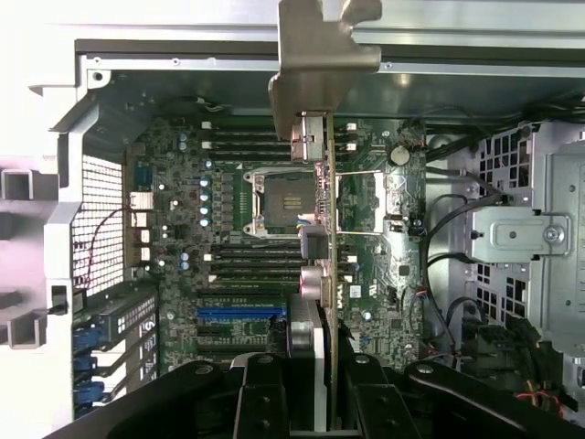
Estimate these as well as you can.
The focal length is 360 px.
The surface at 564,270 closer than the surface at 193,188?
Yep
How distant is the motherboard at pixel 238,183 from the CPU socket at pixel 279,197? Roughly is fine.
2 inches
i need the depth for the surface at 238,252
Roughly is fine.
15 inches
How far does the camera sit from the CPU socket at pixel 279,197? Roughly is fine.
15 inches
So how far away from us is the motherboard at pixel 238,183 in this picture? Roughly is fine.
15 inches
How far away from the viewer does the surface at 47,21 sit? Roughly is fine.
9 inches
Judging from the image, how far is the surface at 47,21 from the surface at 26,167? Roughly is fine.
9 inches
